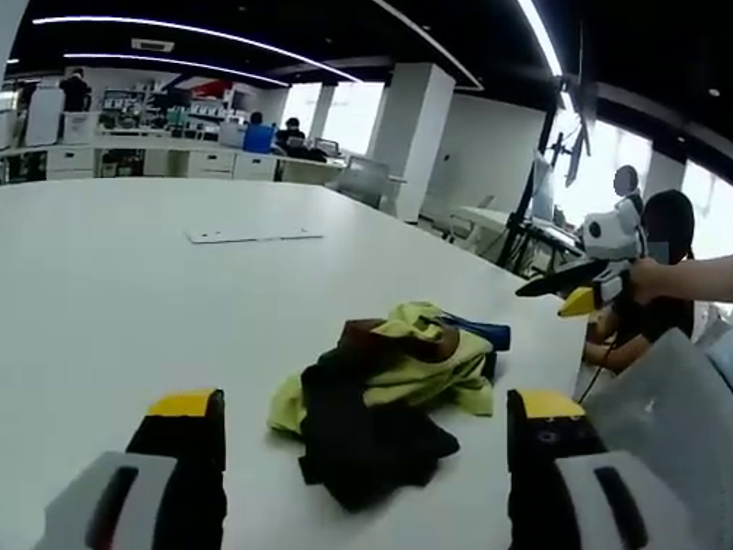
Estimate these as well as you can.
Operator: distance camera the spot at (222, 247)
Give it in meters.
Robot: ~0.482 m
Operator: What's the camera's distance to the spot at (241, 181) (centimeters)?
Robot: ~104.2 cm
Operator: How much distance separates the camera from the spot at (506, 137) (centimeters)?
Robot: ~436.2 cm
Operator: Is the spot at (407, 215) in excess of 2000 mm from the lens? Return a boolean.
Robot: true
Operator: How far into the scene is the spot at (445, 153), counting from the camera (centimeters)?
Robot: ~501.0 cm
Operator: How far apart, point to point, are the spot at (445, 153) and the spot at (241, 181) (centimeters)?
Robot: ~473.1 cm
